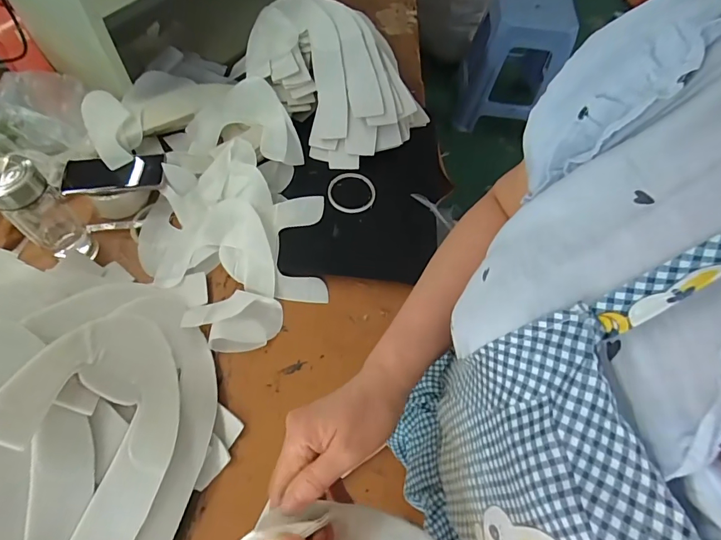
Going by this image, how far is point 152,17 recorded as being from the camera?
877mm

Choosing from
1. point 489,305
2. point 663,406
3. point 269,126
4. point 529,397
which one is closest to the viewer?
point 663,406

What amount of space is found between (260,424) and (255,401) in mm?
32

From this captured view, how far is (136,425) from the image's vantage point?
0.502m

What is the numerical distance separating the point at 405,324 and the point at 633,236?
20.2 cm

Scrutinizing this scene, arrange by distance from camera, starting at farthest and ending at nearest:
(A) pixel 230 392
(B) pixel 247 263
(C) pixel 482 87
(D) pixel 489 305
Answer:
(C) pixel 482 87
(B) pixel 247 263
(A) pixel 230 392
(D) pixel 489 305

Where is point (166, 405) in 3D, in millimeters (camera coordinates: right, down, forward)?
(-239, 165, 533)

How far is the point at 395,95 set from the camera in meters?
0.753

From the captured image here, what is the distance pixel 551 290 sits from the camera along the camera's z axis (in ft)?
0.770

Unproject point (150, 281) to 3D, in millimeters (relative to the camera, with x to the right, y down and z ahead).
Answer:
(-331, 17, 665)

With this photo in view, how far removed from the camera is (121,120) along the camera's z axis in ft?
2.311

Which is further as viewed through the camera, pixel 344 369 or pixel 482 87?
pixel 482 87

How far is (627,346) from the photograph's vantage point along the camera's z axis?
20.7cm

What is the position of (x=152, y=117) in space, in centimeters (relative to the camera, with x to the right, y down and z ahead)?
(-37.5, -27.5, 73.9)

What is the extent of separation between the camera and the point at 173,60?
2.782 ft

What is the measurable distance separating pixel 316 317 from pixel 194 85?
0.495 meters

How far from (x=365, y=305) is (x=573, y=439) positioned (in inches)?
18.93

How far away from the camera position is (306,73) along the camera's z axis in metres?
0.771

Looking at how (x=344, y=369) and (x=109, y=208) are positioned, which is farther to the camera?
(x=109, y=208)

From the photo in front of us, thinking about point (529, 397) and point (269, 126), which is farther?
point (269, 126)

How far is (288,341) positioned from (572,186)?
48.9cm

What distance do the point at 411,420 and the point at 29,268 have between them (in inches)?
21.64

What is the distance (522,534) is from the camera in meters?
0.236
